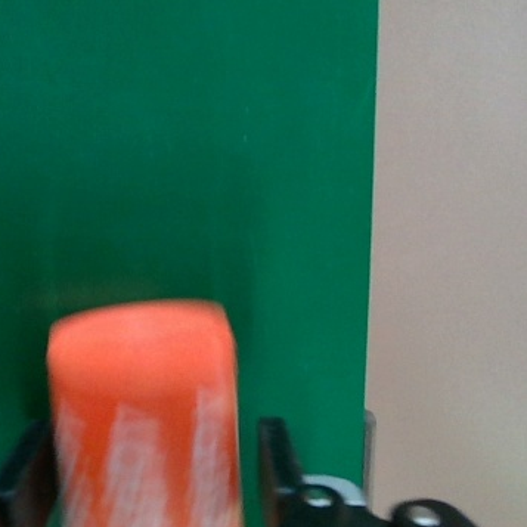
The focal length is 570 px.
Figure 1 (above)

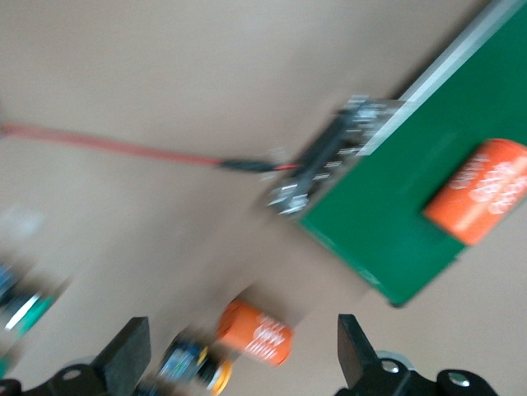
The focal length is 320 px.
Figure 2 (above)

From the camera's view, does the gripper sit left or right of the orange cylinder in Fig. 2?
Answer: left
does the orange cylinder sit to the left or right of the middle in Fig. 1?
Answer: left
